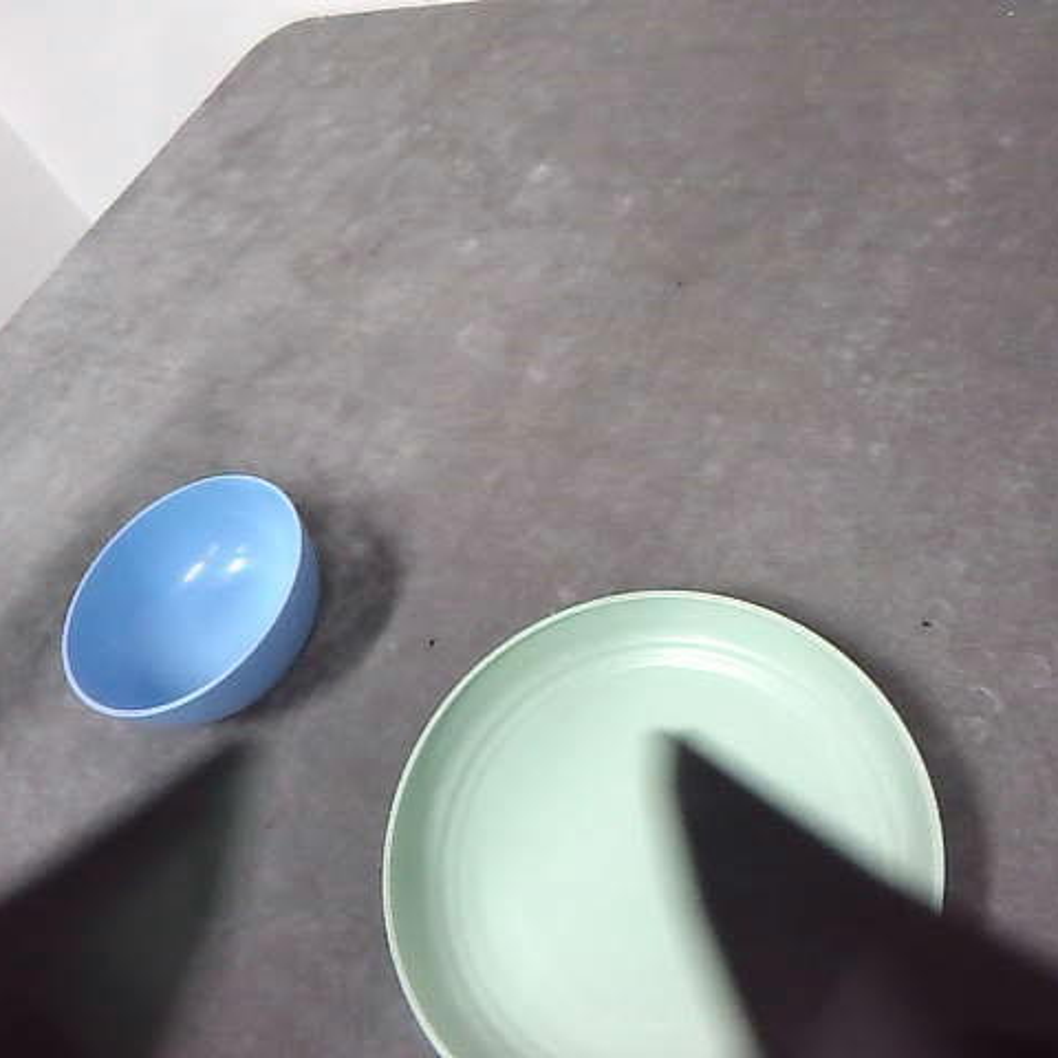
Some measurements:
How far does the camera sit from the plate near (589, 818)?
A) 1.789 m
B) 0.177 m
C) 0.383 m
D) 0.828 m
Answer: C
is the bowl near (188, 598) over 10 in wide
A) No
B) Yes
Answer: A
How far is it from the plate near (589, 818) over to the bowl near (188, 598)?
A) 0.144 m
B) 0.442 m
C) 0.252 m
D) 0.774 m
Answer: C
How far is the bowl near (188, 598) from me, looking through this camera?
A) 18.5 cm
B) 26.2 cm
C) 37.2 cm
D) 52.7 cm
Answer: D
